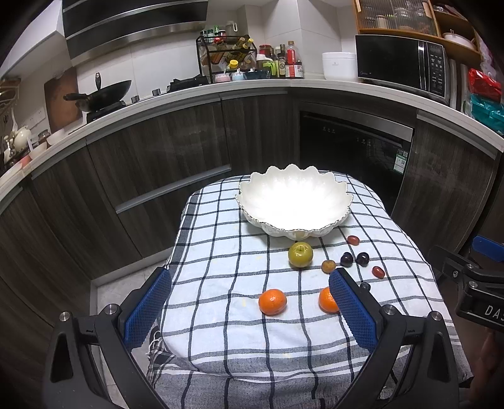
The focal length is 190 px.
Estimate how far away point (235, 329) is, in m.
0.264
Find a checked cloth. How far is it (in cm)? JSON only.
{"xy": [220, 252], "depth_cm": 40.5}
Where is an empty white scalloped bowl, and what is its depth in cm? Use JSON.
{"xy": [294, 201], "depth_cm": 52.2}
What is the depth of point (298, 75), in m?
0.830
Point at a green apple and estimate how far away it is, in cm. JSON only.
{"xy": [300, 254], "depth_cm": 33.5}
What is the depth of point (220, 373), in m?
0.210
